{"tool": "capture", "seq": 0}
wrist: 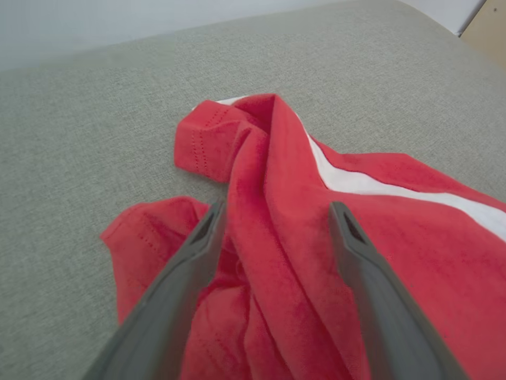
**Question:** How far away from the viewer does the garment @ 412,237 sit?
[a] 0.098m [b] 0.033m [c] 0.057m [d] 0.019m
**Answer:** a

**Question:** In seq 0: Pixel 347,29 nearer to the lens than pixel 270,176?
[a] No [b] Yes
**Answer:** a

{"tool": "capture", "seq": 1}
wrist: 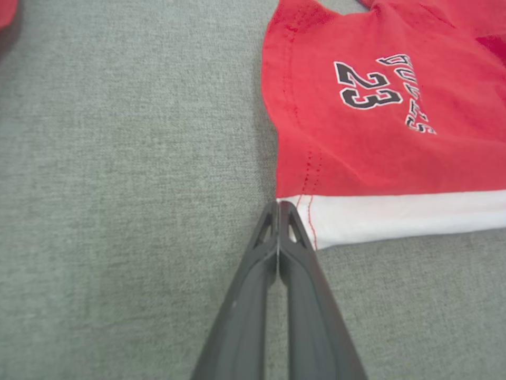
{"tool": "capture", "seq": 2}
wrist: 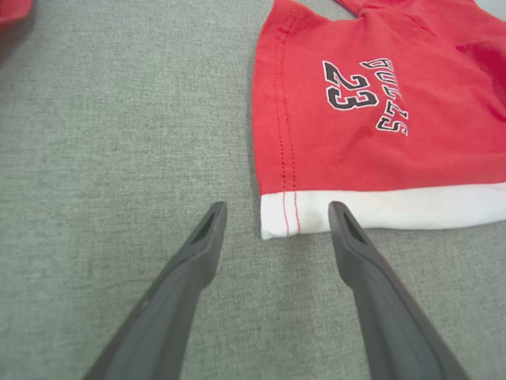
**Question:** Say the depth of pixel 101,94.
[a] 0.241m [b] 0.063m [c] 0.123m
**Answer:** c

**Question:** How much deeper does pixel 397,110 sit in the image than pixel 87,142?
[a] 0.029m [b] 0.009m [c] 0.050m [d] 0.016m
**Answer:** a

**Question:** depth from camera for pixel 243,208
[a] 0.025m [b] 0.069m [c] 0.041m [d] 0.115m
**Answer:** d

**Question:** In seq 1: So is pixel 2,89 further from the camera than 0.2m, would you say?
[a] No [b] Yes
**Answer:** a

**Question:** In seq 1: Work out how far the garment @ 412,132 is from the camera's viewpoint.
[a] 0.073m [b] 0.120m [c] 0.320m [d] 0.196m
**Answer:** b

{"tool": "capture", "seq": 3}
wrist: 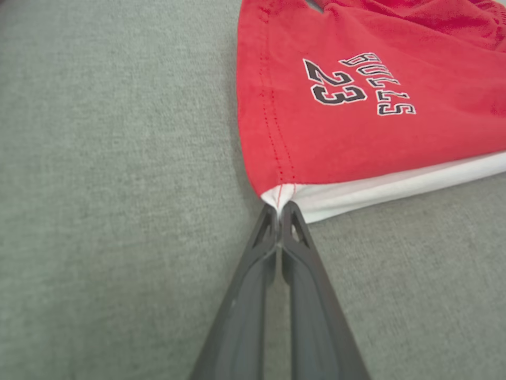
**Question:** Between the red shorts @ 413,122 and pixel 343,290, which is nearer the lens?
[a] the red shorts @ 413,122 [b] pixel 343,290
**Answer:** b

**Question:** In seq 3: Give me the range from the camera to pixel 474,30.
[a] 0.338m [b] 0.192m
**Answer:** b

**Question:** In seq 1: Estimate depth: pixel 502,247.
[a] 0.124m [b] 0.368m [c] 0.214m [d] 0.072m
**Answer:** a

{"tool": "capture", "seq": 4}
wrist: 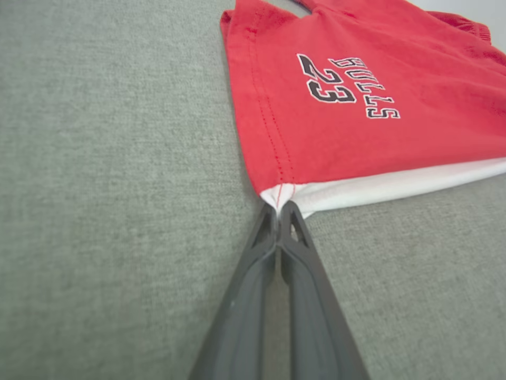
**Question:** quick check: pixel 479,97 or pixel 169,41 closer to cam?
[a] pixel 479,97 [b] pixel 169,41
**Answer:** b

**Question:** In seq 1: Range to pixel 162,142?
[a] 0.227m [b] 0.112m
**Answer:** b

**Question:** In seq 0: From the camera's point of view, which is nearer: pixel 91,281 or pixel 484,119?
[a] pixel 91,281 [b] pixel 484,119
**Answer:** a

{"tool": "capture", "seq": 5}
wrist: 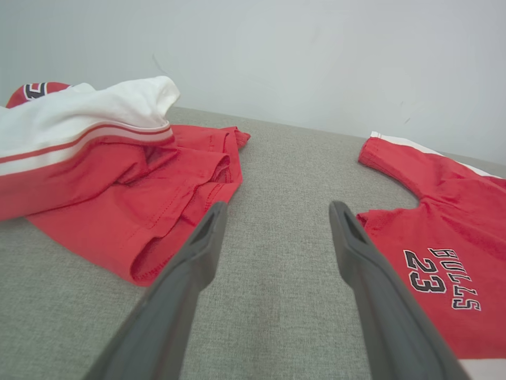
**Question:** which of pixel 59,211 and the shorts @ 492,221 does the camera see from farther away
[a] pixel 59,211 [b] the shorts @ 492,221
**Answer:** b

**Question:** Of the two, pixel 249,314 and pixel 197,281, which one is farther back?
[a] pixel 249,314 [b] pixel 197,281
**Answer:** a

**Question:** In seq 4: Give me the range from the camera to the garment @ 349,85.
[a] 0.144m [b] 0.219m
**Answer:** a

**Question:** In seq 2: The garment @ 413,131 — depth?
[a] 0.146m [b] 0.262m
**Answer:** a

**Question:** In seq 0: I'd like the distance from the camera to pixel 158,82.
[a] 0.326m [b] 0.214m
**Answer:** b

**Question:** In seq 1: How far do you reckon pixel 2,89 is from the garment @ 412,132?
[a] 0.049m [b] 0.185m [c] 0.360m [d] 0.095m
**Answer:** b

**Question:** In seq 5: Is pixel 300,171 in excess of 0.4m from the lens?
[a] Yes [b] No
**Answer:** b

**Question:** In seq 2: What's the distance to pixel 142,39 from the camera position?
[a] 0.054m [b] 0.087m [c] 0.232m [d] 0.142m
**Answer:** d

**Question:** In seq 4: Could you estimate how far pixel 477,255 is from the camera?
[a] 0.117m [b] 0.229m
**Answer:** a

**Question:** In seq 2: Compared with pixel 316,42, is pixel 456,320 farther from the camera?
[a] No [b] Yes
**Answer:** a

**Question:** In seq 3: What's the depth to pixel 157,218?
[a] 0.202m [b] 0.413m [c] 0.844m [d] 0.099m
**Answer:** d

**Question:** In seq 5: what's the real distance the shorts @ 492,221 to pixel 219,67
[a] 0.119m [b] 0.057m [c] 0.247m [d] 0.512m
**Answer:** d

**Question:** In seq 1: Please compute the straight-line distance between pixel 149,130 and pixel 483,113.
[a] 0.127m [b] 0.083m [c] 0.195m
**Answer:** c

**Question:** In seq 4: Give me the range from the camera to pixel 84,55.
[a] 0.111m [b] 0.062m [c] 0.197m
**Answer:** a

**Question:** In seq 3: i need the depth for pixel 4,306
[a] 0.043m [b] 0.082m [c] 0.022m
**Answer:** b

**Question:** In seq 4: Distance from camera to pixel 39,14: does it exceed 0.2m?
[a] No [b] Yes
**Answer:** a

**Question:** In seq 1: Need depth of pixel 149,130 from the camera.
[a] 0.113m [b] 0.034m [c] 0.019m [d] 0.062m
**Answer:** a

